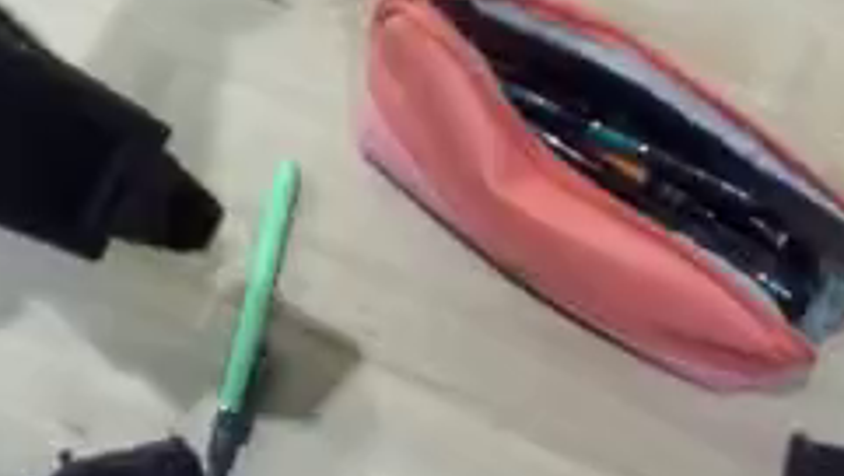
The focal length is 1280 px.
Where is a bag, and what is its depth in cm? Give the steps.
Location: (583, 159)
Edges: (371, 22), (834, 330)
Span in pixels = √((834 - 371)² + (330 - 22)²) = 556 px
Physical span ≈ 22.7 cm
Distance from the camera = focal length · physical span / span in pixels = 1280 · 22.7 / 556 = 52.3 cm
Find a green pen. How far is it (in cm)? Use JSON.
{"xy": [232, 428], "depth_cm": 53.3}
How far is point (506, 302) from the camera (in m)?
0.56
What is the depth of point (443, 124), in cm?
50.6
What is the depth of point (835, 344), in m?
0.56
